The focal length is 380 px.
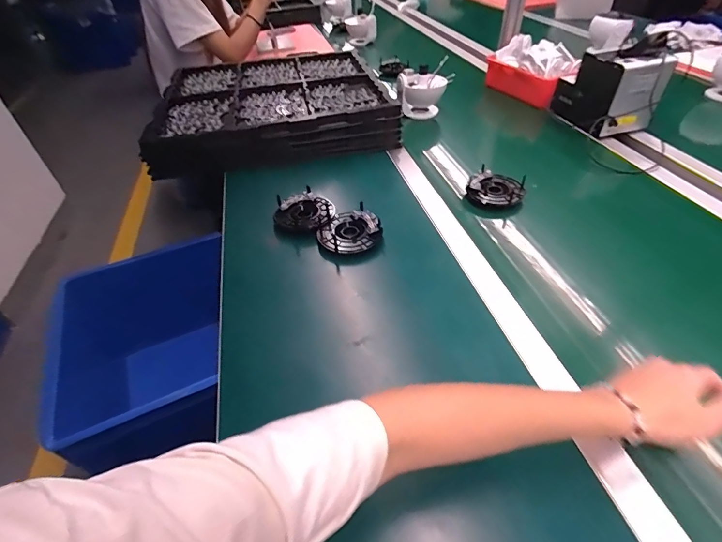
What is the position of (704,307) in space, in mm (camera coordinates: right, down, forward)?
(567, 60, 622)

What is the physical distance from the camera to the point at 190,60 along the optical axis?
1.24 m

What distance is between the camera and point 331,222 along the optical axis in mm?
620

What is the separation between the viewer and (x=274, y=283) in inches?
23.29

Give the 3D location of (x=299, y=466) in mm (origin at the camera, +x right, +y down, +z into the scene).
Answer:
(-35, 112, 215)

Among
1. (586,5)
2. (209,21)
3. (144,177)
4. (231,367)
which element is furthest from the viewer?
(144,177)

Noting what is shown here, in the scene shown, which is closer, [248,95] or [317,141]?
[317,141]

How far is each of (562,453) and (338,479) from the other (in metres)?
0.26

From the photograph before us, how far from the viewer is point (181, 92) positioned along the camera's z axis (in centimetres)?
96.0

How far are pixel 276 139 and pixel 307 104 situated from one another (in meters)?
0.14

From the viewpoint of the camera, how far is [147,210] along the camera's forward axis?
1886 mm

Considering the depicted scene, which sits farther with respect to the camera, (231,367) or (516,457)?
(231,367)

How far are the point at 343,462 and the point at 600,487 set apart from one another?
0.27m

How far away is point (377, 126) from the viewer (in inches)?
30.87

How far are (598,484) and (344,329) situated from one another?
366 mm

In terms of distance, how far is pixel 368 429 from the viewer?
25.5 centimetres

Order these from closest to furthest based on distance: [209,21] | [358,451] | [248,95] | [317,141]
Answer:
[358,451] < [317,141] < [248,95] < [209,21]

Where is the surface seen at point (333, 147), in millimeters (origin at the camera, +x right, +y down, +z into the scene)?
(-60, -266, 810)

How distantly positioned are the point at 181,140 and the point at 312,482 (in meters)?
0.75

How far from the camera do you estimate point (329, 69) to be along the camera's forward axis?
1.04 m

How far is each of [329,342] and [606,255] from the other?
518 mm

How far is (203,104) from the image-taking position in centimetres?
89.5

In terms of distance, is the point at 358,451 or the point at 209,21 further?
the point at 209,21
